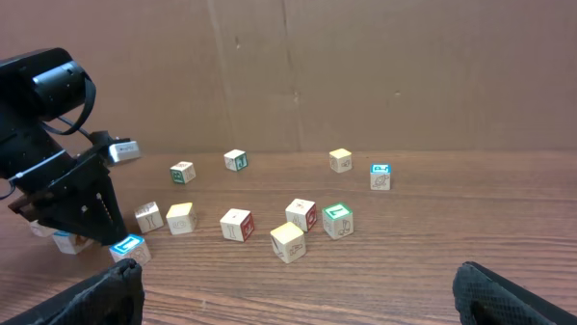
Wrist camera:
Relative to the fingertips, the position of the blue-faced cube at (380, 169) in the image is higher.
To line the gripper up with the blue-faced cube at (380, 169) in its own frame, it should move 4 inches right and 5 inches down.
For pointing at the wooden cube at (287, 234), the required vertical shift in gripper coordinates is down.
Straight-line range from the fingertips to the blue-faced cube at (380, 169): 16 inches.
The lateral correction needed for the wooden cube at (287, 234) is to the left.
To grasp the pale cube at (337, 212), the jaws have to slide right.
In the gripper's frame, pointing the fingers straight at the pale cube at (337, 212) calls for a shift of 2 inches right and 6 inches down.
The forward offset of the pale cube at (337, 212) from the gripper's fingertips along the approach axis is 10 inches.
